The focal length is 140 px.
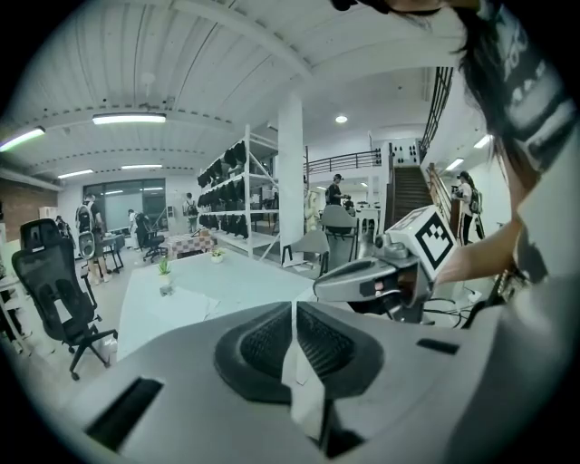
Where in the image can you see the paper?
(177, 303)

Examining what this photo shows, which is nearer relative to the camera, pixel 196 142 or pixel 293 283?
pixel 293 283

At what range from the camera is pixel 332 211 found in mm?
1664

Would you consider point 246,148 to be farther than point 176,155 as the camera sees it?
No

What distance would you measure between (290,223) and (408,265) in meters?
1.625

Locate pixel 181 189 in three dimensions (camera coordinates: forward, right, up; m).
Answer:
(4.193, -4.052, 1.614)

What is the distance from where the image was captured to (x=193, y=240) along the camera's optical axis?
73.00 inches

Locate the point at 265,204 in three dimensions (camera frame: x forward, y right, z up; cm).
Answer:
(191.5, -36.2, 41.1)

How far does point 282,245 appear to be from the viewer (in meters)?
1.822

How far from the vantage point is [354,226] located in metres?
1.638

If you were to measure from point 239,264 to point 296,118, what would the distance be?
1.924 m

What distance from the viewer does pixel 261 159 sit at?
6.580 ft

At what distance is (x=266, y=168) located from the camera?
1753 mm

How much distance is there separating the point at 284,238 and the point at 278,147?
122.4cm

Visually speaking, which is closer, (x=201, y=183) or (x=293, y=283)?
(x=293, y=283)

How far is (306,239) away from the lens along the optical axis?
1.641 metres

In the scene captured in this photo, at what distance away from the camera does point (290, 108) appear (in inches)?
56.61

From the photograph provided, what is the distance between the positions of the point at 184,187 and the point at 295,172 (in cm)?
490.1
